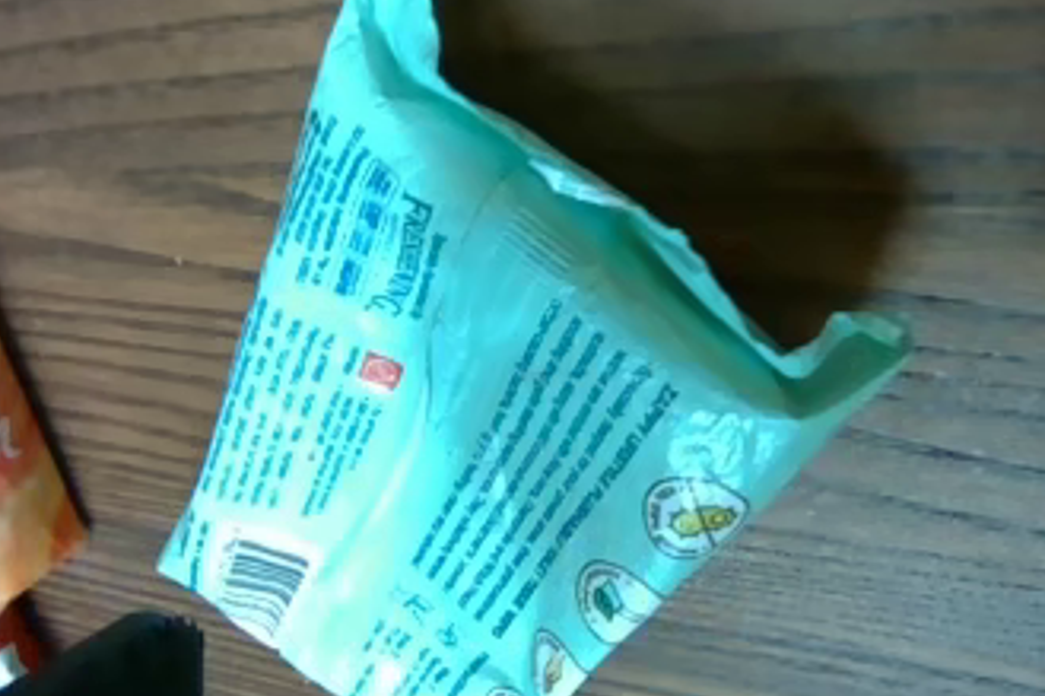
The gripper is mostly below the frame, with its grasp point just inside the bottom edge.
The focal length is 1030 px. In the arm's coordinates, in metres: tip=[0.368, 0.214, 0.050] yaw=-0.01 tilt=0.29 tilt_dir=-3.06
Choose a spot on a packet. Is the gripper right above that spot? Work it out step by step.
Packet: at (516, 421)
Going straight down, the gripper lands at: (701, 513)
Error right in the image ≈ -0.026 m
Error up in the image ≈ 0.003 m
Image right, in the arm's axes = (cos(yaw), sin(yaw)) = (cos(-0.01), sin(-0.01)) = (1.000, -0.010)
Image up, in the arm's axes = (-sin(yaw), cos(yaw)) = (0.010, 1.000)
Move = error right × image right + error up × image up = -0.026 × (1.000, -0.010) + 0.003 × (0.010, 1.000) = (-0.026, 0.003) m
New position = tip + move = (0.368, 0.214) + (-0.026, 0.003) = (0.342, 0.217) m
Distance to move = √((-0.026)² + 0.003²) = 0.026 m
Lined up (within 0.02 m)? 0.026 ≥ 0.02, so no
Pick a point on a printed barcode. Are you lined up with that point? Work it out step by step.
Printed barcode: at (262, 573)
Going straight down, the gripper lands at: (701, 513)
Error right in the image ≈ -0.076 m
Error up in the image ≈ -0.041 m
Image right, in the arm's axes = (cos(yaw), sin(yaw)) = (cos(-0.01), sin(-0.01)) = (1.000, -0.010)
Image up, in the arm's axes = (-sin(yaw), cos(yaw)) = (0.010, 1.000)
Move = error right × image right + error up × image up = -0.076 × (1.000, -0.010) + (-0.041) × (0.010, 1.000) = (-0.076, -0.040) m
New position = tip + move = (0.368, 0.214) + (-0.076, -0.040) = (0.292, 0.174) m
Distance to move = √((-0.076)² + (-0.040)²) = 0.086 m
Lined up (within 0.02 m)? 0.086 ≥ 0.02, so no
